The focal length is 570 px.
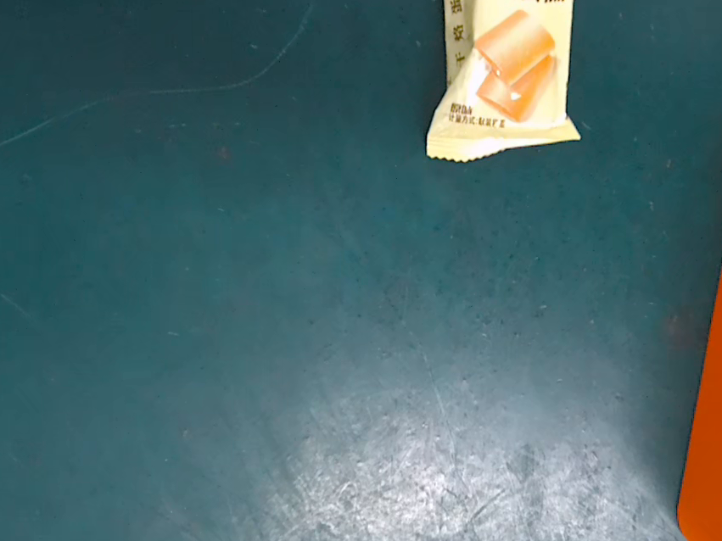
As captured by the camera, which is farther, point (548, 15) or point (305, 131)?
point (305, 131)

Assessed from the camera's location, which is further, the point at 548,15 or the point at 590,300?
the point at 590,300

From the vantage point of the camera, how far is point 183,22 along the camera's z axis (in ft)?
0.665

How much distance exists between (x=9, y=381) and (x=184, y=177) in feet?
0.284

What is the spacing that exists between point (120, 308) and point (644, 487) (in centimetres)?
21.2

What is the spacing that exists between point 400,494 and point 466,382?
4.9 centimetres

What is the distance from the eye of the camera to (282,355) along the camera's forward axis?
0.213 meters

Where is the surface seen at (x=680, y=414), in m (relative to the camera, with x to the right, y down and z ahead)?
(0.134, 0.056, 0.216)

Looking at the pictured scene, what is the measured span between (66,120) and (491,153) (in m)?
0.138

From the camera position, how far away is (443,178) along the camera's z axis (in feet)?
0.679

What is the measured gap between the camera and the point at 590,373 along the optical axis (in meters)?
0.214

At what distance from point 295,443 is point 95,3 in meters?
0.149

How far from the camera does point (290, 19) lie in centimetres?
20.2

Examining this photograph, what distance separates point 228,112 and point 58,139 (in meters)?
0.053

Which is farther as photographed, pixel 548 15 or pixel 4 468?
pixel 4 468

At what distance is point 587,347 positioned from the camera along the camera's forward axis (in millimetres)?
213

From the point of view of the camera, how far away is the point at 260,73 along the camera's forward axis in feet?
0.669

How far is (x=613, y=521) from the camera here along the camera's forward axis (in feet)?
0.723

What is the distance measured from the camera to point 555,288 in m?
0.210

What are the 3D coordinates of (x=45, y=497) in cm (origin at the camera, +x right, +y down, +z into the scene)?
(-10.7, 7.5, 21.9)

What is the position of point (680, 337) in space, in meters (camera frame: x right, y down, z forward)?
(0.130, 0.025, 0.212)
